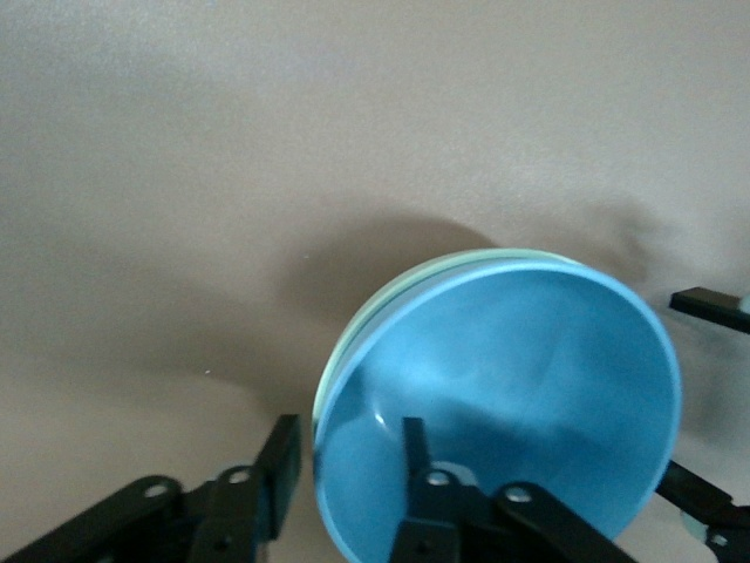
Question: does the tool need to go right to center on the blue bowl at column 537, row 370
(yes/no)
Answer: Yes

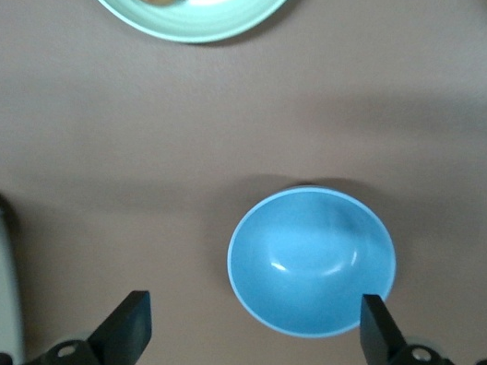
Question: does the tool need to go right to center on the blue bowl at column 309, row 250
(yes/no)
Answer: Yes

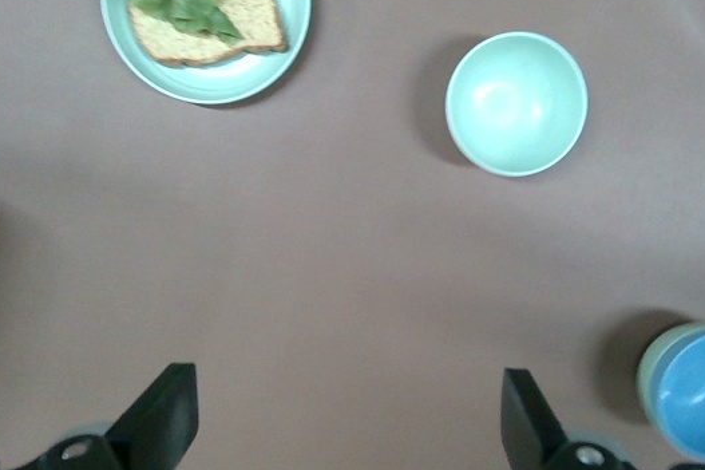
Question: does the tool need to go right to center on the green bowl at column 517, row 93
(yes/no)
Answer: Yes

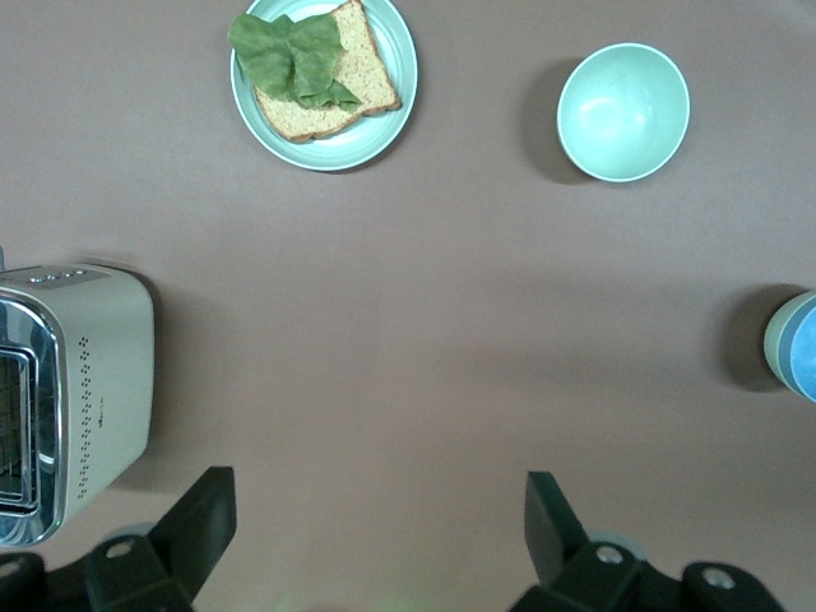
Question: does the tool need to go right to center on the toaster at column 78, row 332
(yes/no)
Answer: No

